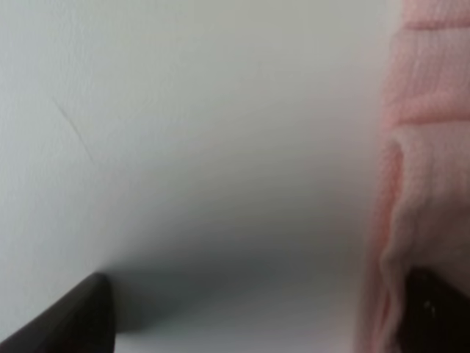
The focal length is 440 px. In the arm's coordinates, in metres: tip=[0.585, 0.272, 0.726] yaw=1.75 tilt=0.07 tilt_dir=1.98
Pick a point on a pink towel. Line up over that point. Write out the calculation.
Pink towel: at (421, 228)
Going straight down, the gripper lands at: (251, 288)
Offset right in the image ≈ 0.041 m
Offset up in the image ≈ 0.022 m
Image right, in the arm's axes = (cos(yaw), sin(yaw)) = (cos(1.75), sin(1.75)) = (-0.178, 0.984)
Image up, in the arm's axes = (-sin(yaw), cos(yaw)) = (-0.984, -0.178)
Move = offset right * image right + offset up * image up = 0.041 * (-0.178, 0.984) + 0.022 * (-0.984, -0.178) = (-0.029, 0.036) m
Goal = tip + move = (0.585, 0.272) + (-0.029, 0.036) = (0.556, 0.308) m
Length of the move = sqrt((-0.029)^2 + 0.036^2) = 0.046 m
Lined up already (within 0.02 m)? 0.046 >= 0.02, so no
